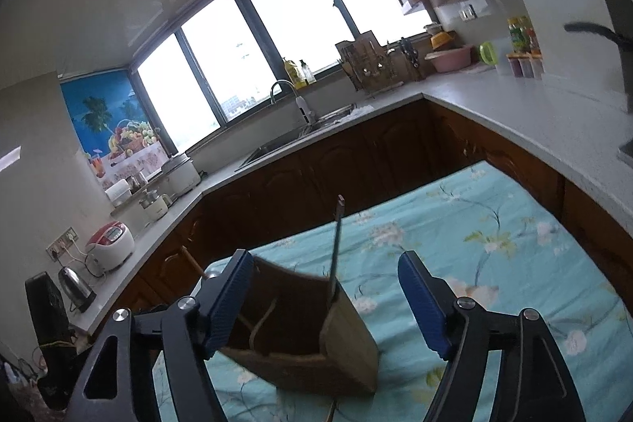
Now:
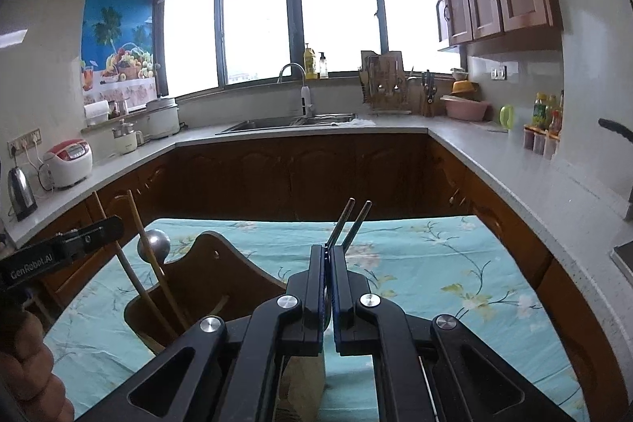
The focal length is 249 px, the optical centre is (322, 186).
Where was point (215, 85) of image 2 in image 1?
[217, 126]
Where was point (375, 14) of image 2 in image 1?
[333, 5]
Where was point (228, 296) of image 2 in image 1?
[278, 298]
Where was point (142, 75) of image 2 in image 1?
[146, 143]
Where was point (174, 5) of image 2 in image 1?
[148, 71]
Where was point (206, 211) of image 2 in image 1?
[252, 242]
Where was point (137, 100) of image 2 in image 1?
[152, 167]
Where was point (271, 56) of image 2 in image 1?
[257, 81]
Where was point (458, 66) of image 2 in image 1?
[429, 21]
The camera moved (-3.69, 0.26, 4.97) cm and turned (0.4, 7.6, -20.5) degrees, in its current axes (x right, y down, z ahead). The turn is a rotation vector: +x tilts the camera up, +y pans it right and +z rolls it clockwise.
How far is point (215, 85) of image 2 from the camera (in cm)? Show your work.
Match in image 1: (217, 126)
Lens distortion: too large to triangulate
Estimated depth ≈ 192.5 cm
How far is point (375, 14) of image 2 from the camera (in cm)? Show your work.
Match in image 1: (333, 5)
Lens distortion: too large to triangulate
Estimated depth ≈ 158.9 cm
